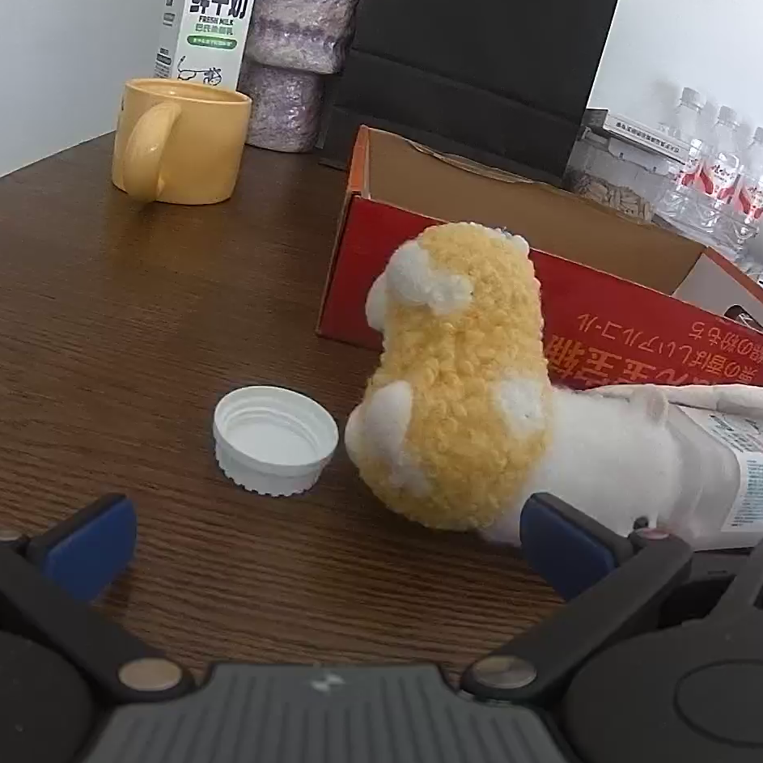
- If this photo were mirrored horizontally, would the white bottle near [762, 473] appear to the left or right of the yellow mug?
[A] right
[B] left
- B
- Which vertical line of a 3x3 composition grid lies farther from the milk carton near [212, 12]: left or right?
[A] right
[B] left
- A
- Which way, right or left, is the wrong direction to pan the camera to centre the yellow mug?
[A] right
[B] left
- A
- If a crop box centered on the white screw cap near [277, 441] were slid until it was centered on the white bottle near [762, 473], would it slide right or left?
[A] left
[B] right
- B
